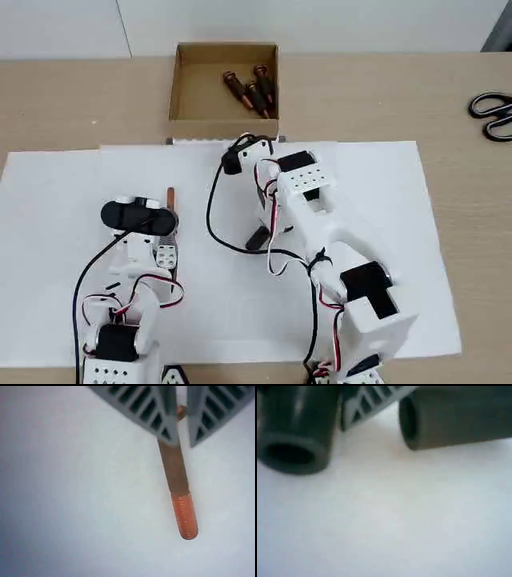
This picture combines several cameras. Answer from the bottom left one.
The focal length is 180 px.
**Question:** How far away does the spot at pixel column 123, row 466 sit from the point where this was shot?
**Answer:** 0.195 m

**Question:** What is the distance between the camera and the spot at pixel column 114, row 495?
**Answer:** 0.181 m

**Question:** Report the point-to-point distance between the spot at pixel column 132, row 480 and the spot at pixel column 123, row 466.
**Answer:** 0.019 m

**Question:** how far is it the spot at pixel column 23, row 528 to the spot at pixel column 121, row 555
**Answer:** 0.095 m

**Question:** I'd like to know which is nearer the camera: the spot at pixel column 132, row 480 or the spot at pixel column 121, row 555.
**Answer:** the spot at pixel column 121, row 555

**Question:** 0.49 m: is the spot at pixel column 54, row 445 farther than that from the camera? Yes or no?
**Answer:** no

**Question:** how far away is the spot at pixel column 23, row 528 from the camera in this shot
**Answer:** 0.171 m

